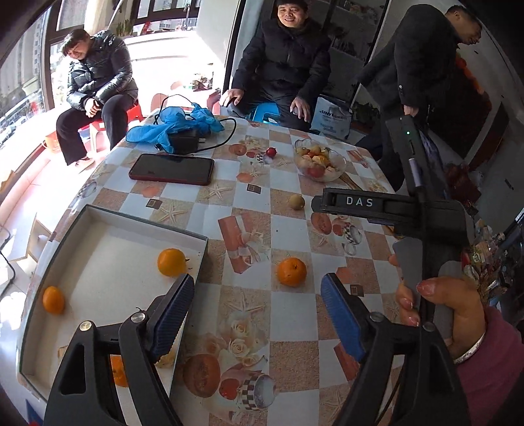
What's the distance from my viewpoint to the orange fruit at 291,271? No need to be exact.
roughly 24 cm

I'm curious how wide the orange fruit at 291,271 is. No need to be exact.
roughly 4 cm

